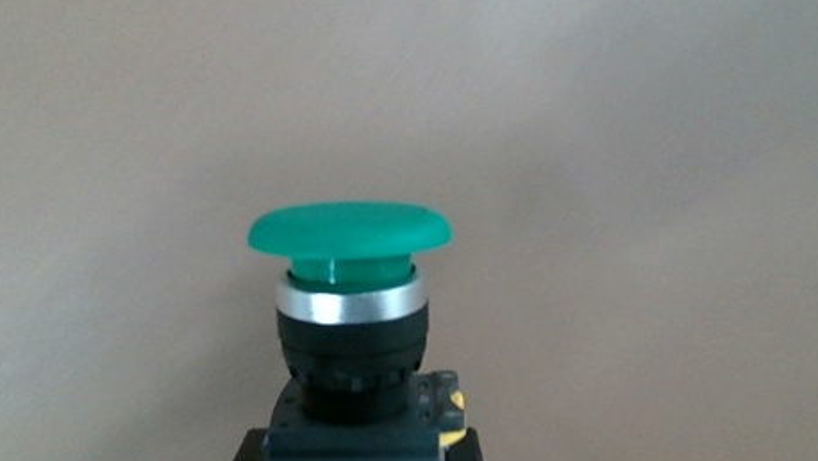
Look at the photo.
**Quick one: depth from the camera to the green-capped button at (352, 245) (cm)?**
12.4 centimeters

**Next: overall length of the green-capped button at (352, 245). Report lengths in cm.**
3.6 centimeters

